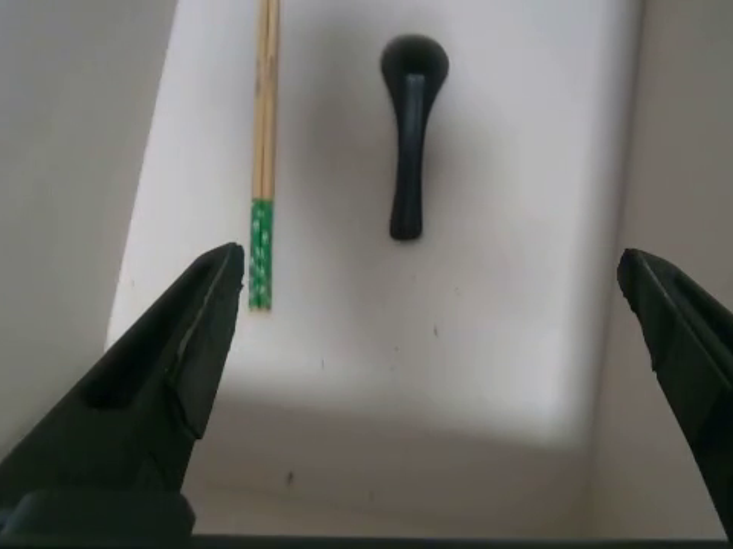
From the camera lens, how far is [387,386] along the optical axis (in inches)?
12.97

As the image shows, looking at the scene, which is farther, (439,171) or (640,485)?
(439,171)

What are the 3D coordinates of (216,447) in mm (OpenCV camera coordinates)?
(-97, 113, 330)

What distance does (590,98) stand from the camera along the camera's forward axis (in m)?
0.325

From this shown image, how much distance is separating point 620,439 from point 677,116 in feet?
0.589

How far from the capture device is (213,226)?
1.135 ft

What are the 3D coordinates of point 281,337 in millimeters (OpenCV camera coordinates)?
(-56, 43, 339)

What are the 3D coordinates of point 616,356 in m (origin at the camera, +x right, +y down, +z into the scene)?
(0.150, 0.049, 0.289)

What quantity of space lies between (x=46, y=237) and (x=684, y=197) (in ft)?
1.055

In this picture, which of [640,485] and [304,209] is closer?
[640,485]

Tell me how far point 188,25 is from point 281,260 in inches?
7.01

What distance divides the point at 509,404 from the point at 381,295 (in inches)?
4.37

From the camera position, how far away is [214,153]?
1.152ft

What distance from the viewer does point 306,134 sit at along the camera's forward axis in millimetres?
350

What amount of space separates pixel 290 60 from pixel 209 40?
5.8 centimetres

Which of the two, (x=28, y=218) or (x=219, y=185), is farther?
(x=219, y=185)

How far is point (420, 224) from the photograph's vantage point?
1.069 ft

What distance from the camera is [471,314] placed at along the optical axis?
0.330m

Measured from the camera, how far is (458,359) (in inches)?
12.89

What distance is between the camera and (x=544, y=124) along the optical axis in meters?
0.330

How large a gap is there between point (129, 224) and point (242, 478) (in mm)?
184
